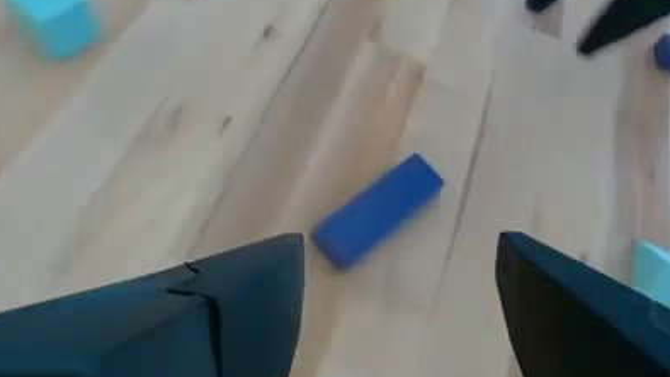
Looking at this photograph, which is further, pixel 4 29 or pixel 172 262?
pixel 4 29

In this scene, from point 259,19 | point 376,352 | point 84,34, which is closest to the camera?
point 376,352

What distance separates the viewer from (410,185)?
29.3cm

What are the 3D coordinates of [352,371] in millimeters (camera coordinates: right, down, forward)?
(8, 83, 254)

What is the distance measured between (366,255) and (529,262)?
19.7cm

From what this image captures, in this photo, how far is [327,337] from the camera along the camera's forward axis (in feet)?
0.852

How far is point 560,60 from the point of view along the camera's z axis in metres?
0.391

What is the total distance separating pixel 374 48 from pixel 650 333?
0.314m

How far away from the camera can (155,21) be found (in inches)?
13.08

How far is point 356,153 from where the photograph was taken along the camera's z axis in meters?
0.314

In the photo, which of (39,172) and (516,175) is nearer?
(39,172)

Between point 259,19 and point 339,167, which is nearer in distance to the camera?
point 339,167

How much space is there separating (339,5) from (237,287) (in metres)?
0.329

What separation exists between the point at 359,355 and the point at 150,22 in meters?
0.228

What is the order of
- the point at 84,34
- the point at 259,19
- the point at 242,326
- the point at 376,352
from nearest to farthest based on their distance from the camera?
1. the point at 242,326
2. the point at 376,352
3. the point at 84,34
4. the point at 259,19

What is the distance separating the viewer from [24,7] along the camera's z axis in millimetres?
281

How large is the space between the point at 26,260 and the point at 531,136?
0.288 m

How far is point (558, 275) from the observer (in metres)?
0.083

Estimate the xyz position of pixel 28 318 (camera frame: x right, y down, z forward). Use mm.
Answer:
(-31, 13, 56)

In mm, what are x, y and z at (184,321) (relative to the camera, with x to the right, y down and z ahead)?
(-15, 13, 57)

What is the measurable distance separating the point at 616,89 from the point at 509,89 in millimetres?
89

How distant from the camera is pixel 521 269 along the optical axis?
0.092m

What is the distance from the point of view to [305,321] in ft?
0.856
